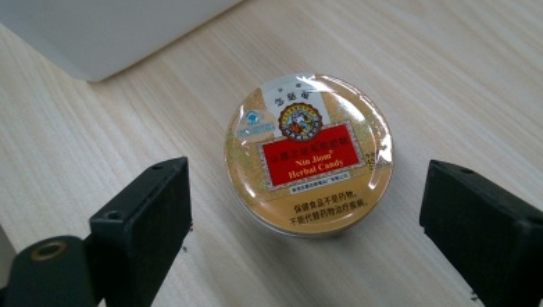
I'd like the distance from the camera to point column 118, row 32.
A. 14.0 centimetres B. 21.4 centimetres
A. 14.0 centimetres
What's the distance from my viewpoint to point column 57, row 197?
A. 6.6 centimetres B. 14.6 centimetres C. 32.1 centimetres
B. 14.6 centimetres
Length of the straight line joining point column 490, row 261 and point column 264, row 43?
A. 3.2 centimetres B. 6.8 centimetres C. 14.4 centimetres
C. 14.4 centimetres
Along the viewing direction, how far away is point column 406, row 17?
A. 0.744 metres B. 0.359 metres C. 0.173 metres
C. 0.173 metres
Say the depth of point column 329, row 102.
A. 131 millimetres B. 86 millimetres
A. 131 millimetres
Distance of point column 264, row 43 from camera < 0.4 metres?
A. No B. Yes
B. Yes
